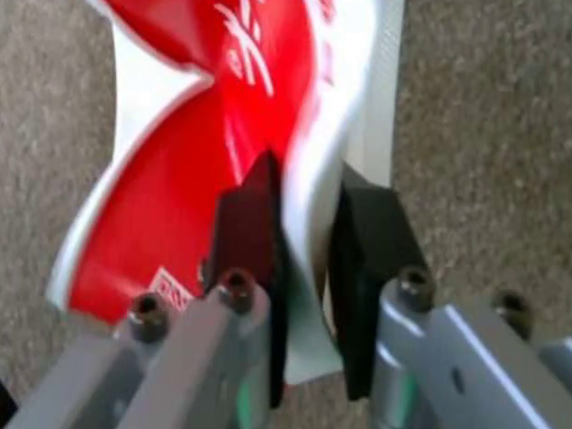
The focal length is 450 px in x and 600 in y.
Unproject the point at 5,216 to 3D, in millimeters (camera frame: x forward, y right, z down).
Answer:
(231, -153, 1)

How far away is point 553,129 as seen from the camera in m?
0.132

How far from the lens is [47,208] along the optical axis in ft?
0.722

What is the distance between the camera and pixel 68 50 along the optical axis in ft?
0.669

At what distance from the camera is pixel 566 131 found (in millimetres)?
131

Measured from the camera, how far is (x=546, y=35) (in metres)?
0.130

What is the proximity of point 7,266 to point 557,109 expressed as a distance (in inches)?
10.09

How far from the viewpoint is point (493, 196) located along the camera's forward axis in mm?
139

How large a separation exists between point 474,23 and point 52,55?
0.187 metres

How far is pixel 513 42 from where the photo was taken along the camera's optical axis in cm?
13.2

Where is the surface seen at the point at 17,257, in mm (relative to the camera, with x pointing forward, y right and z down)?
(231, -145, 18)

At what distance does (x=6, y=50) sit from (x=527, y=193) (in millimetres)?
239

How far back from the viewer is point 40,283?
0.745 feet

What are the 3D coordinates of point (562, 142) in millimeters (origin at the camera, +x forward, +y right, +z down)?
(132, 79, -16)

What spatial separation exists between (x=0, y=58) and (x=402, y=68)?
0.668 ft

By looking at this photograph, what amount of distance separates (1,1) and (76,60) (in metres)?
0.056

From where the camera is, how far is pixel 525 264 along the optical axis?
5.46 inches

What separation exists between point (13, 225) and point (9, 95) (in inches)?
2.05
